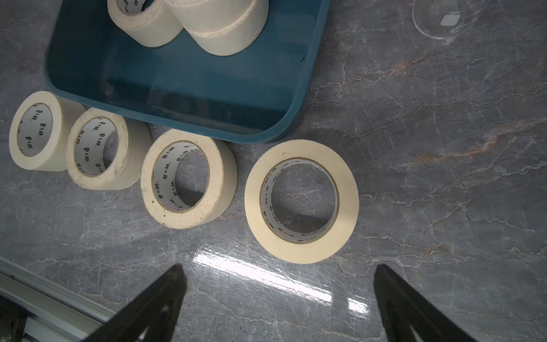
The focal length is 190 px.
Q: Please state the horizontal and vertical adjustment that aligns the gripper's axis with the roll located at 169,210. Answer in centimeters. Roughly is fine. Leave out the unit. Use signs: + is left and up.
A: 13, -6
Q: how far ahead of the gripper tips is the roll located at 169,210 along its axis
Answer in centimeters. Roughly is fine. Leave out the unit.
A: 12
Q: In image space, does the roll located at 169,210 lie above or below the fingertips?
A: above
